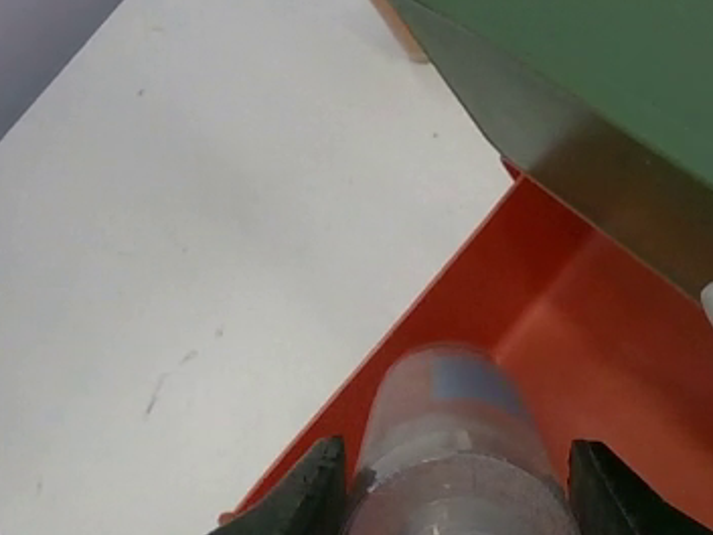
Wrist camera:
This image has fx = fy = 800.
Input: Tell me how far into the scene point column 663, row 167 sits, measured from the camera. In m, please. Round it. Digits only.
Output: 0.12
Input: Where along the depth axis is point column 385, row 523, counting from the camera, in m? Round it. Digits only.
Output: 0.12
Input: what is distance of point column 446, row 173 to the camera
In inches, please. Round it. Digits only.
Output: 16
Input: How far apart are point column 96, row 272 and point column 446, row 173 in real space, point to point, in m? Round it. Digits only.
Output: 0.23
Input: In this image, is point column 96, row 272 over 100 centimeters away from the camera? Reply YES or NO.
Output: NO
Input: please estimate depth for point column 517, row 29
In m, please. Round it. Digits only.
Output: 0.14
